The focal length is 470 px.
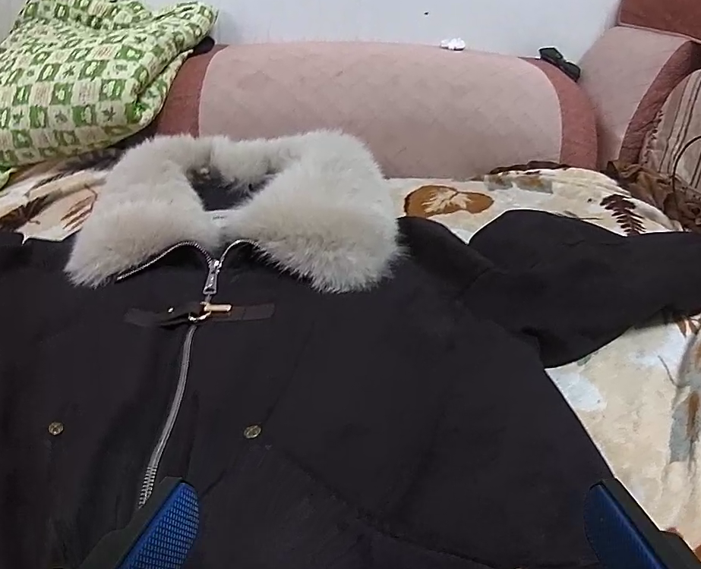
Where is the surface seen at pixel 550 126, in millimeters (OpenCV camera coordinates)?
(346, -292, 749)

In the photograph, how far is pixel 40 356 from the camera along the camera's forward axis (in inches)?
11.26

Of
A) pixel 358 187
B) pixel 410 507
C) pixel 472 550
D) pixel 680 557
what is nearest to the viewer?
pixel 680 557

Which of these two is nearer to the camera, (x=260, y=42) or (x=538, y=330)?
(x=538, y=330)

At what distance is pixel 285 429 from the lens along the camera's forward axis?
24.0cm

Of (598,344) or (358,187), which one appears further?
(358,187)

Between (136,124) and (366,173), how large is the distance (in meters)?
0.41

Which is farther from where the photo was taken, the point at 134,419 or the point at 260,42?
the point at 260,42

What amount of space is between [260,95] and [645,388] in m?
0.68

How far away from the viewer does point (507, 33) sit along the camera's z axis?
91.1 cm

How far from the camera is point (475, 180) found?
29.20 inches

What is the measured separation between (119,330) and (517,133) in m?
0.69

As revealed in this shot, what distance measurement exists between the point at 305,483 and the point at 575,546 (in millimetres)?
131

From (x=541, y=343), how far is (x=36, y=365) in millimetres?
368

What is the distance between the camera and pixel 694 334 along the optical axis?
37.0 cm

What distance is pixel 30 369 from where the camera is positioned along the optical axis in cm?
27.2

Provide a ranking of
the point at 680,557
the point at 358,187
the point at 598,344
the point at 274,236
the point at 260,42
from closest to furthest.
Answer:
the point at 680,557 → the point at 598,344 → the point at 274,236 → the point at 358,187 → the point at 260,42

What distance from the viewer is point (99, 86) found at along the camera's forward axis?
23.30 inches

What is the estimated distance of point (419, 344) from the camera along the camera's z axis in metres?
0.31

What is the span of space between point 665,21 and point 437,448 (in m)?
0.99

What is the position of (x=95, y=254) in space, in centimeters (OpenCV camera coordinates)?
(-24.0, -3.5, 39.4)

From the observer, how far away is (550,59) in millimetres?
892

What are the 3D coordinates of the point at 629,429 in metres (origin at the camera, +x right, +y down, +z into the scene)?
(0.189, 0.095, 0.266)
